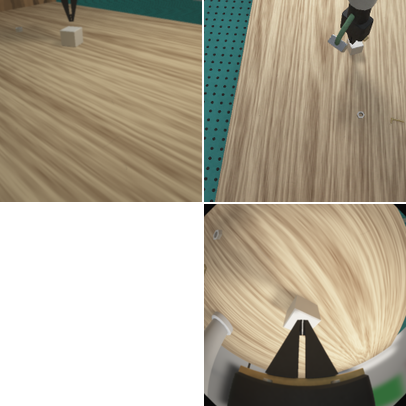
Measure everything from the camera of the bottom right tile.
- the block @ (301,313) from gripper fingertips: 1.3cm
